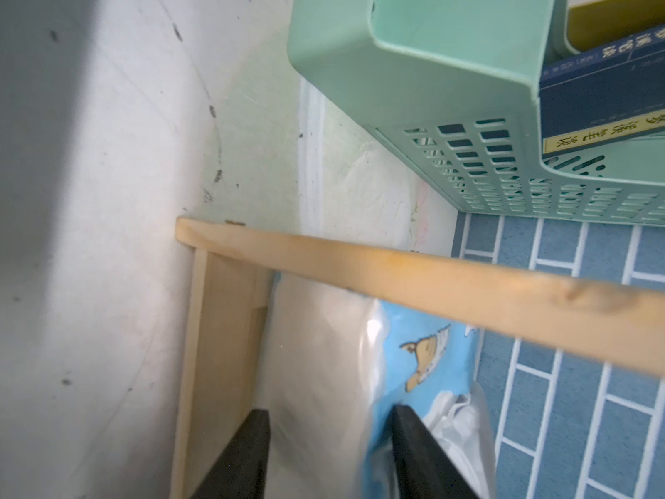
(1) What's the 3D distance the point at x=249, y=390 to the point at x=423, y=68?
Solution: 13.6cm.
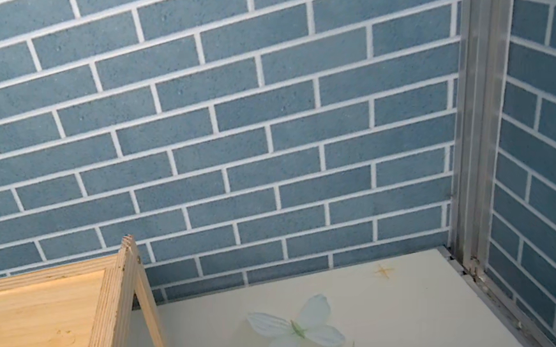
(2) What's the 3D distance the point at x=442, y=237 to the point at x=329, y=265?
Solution: 15.9cm.
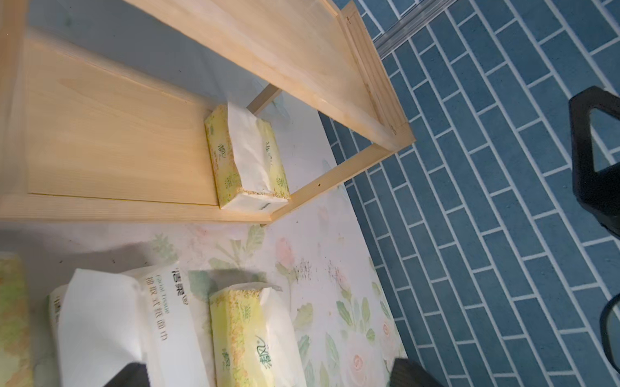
(3) What's the 3D distance the point at x=449, y=68 to the point at x=337, y=227?
Solution: 42.0cm.
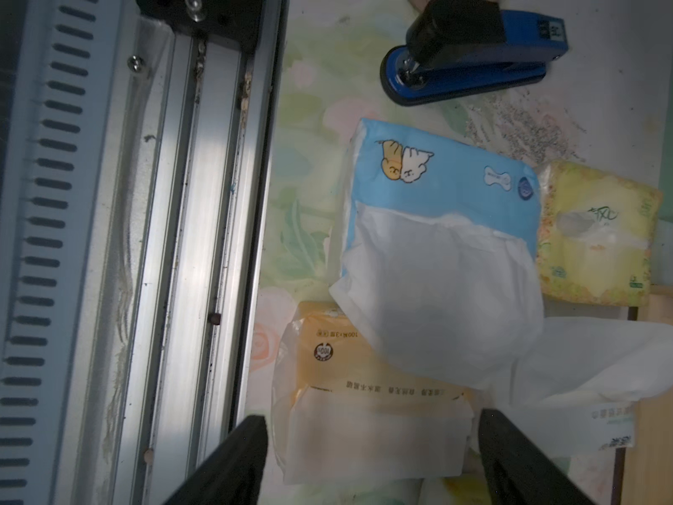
(4) What's the 3D distance the point at x=123, y=387 to the point at x=368, y=397?
Solution: 15.8cm.
